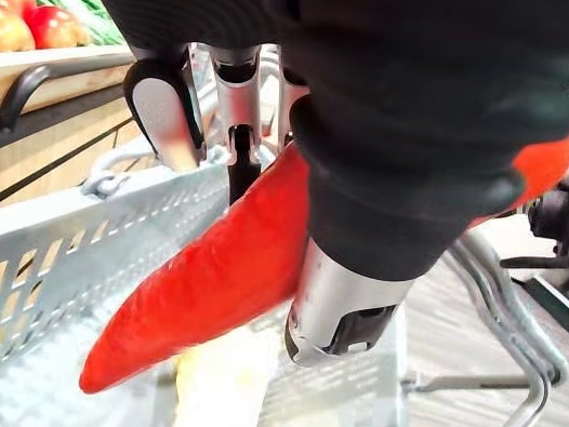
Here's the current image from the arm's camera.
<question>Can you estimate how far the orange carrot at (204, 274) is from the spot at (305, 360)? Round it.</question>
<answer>Just about 4 centimeters.</answer>
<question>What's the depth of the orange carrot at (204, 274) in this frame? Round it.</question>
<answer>I'd estimate 10 centimeters.</answer>
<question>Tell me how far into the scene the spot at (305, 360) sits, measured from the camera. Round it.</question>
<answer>About 10 centimeters from the camera.</answer>
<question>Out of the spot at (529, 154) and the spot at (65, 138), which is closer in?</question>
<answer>The spot at (529, 154) is closer to the camera.</answer>
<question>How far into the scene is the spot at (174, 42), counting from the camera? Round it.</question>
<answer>8 centimeters from the camera.</answer>
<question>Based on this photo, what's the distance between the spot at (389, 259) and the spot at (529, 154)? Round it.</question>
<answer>I'd say 4 centimeters.</answer>
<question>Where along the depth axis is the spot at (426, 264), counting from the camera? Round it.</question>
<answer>That's 7 centimeters.</answer>
